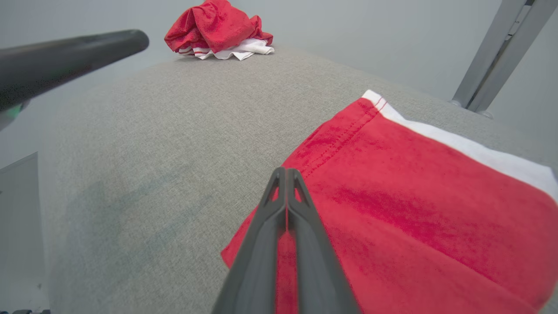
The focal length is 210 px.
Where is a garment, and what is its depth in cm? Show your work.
Pixel: (212, 27)
Edges: (171, 26), (261, 26)
Span in pixels = 261 - 171 = 90 px
Actual span ≈ 16.9 cm
Depth = focal length · actual span / span in pixels = 210 · 16.9 / 90 = 39.4 cm
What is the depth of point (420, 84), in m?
0.553
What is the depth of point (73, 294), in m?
0.161
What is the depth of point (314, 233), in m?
0.068
